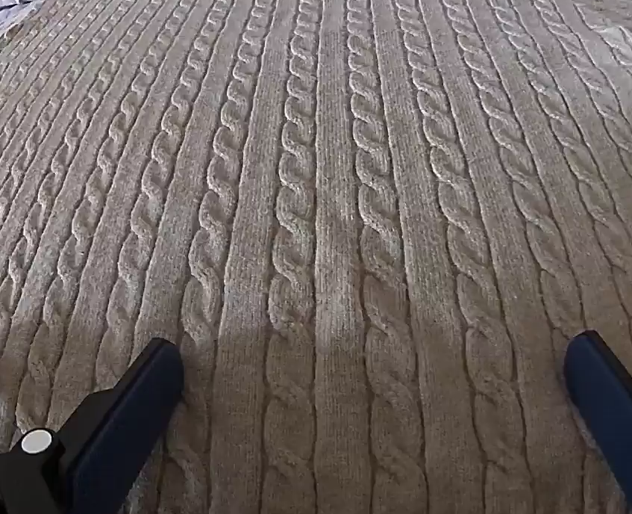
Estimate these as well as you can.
> Which one is less deep in the scene, the point at column 57, row 103 or the point at column 277, row 403? Use a full sentence.
It looks like the point at column 277, row 403 is nearer.
> Of the point at column 347, row 173 and the point at column 43, row 112, which lies nearer to the camera? Tell me briefly.
Looks like the point at column 347, row 173.
> What distance is there between the point at column 95, row 401 and the point at column 347, row 173? Measure in centimeters. Tell me briefly.
I'd say 11 cm.
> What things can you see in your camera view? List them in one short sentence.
I can see a beige knitted fabric and my two dark gripper fingers, one with a white round dot near it.
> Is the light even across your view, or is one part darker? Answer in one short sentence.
The light is uneven, with the near part of the view darker than the middle.
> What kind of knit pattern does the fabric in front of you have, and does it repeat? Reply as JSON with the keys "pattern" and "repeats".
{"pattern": "cable knit", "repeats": true}
